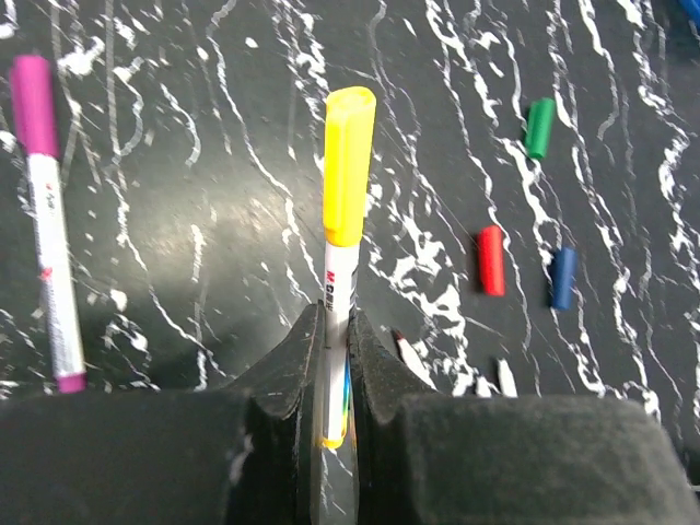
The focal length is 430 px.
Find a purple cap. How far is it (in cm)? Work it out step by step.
Pixel: (30, 76)
Endpoints: (28, 55), (38, 153)
Apparent size = √((38 - 28)² + (153 - 55)²) = 99 px
True size ≈ 4.1 cm
Depth = focal length · true size / apparent size = 430 · 4.1 / 99 = 17.8 cm
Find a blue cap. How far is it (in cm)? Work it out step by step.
Pixel: (564, 259)
Endpoints: (561, 310), (566, 247)
Apparent size = √((566 - 561)² + (310 - 247)²) = 63 px
True size ≈ 4.3 cm
Depth = focal length · true size / apparent size = 430 · 4.3 / 63 = 29.3 cm
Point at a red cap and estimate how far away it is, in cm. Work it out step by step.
Pixel: (492, 235)
Endpoints: (489, 227), (493, 294)
Apparent size = √((493 - 489)² + (294 - 227)²) = 67 px
True size ≈ 4.2 cm
Depth = focal length · true size / apparent size = 430 · 4.2 / 67 = 27.0 cm
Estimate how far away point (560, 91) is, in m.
0.311
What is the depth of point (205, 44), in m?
0.215
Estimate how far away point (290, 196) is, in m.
0.229
